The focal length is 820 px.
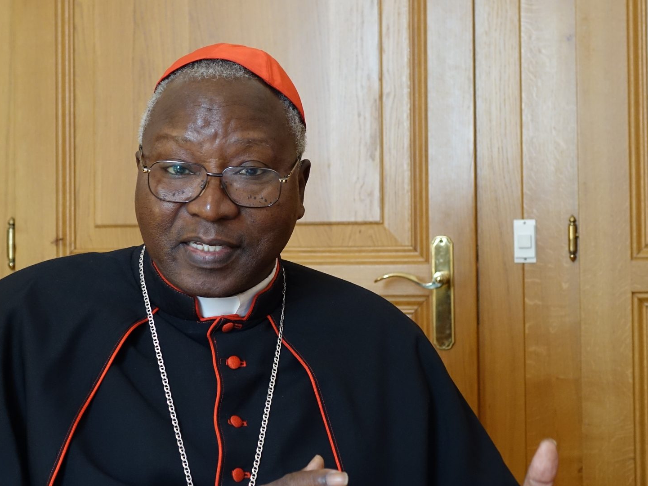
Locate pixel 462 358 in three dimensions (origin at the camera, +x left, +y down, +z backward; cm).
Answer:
(-45, 38, -268)

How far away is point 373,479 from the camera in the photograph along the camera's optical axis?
153cm

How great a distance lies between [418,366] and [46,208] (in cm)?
168

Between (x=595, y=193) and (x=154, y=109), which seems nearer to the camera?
(x=154, y=109)

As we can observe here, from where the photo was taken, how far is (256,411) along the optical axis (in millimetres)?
1531

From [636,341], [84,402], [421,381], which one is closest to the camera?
[84,402]

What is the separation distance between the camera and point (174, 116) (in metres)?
1.49

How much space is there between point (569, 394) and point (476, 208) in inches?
26.3

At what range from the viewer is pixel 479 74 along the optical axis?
2.70 meters

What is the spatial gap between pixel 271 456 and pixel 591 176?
163 cm

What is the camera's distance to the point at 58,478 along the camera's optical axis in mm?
1381

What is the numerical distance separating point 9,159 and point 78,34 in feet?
1.66

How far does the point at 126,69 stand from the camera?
2.83 metres

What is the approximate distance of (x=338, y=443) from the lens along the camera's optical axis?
1532 mm

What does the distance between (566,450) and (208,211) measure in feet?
5.62

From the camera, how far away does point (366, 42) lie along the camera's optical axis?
8.98 ft

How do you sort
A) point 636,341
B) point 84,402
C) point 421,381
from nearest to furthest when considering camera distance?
point 84,402 < point 421,381 < point 636,341

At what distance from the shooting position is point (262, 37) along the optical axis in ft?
9.07

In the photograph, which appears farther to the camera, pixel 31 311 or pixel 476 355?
pixel 476 355

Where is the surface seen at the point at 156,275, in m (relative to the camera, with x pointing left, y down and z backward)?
(0.33, 0.06, -1.59)

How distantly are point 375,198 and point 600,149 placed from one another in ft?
2.42

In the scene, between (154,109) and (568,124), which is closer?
(154,109)

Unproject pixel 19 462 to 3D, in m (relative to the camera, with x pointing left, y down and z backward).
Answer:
(0.51, 0.37, -1.36)
